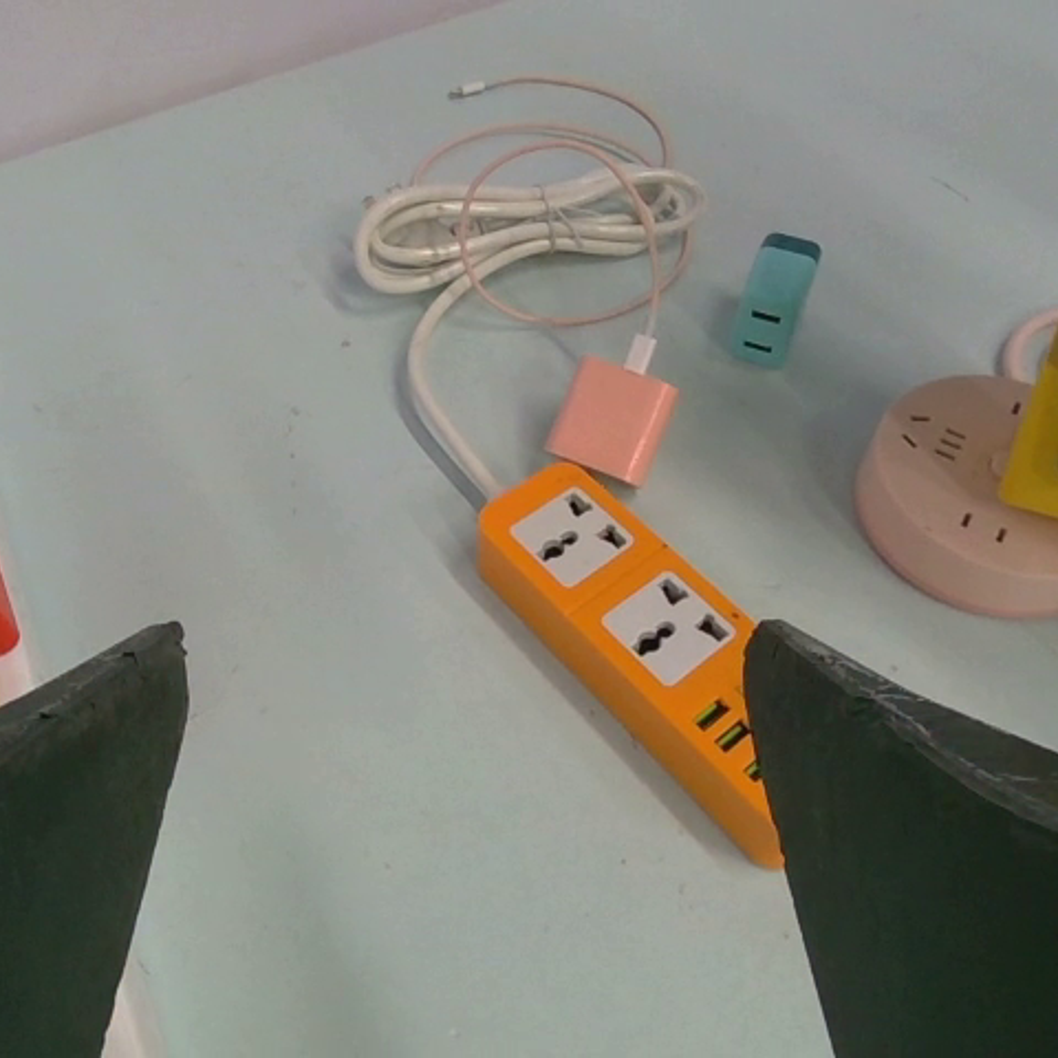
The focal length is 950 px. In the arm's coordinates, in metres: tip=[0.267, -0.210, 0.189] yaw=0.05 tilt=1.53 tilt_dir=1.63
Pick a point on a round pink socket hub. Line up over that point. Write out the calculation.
Round pink socket hub: pixel (1008, 563)
Going straight down, the gripper lands at: (487, 948)
Gap right in the picture ~ 0.187 m
Gap up in the picture ~ 0.120 m
Picture right, in the arm's axes = (cos(yaw), sin(yaw)) = (cos(0.05), sin(0.05)) = (0.999, 0.050)
Picture up, in the arm's axes = (-sin(yaw), cos(yaw)) = (-0.050, 0.999)
Move = gap right * picture right + gap up * picture up = 0.187 * (0.999, 0.050) + 0.120 * (-0.050, 0.999) = (0.181, 0.129) m
Target = tip + move = (0.267, -0.210) + (0.181, 0.129) = (0.448, -0.081) m
Length of the move = sqrt(0.181**2 + 0.129**2) = 0.222 m
Lined up before the move (within 0.02 m)? 0.222 >= 0.02, so no
